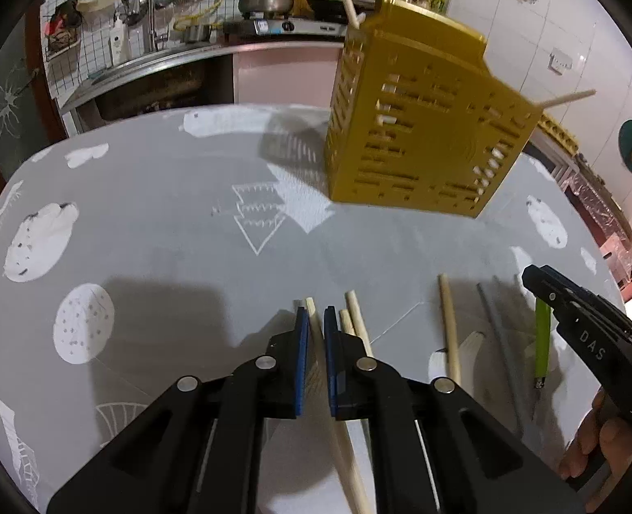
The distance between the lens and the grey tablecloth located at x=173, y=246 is 15 cm.
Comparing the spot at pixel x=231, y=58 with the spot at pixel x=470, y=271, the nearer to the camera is the spot at pixel x=470, y=271.
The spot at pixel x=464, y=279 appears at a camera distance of 16 cm.
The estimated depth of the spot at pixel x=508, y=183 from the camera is 26 cm.
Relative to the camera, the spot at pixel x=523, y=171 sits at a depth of 30 cm.
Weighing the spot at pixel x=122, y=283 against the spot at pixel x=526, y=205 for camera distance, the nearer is the spot at pixel x=122, y=283.
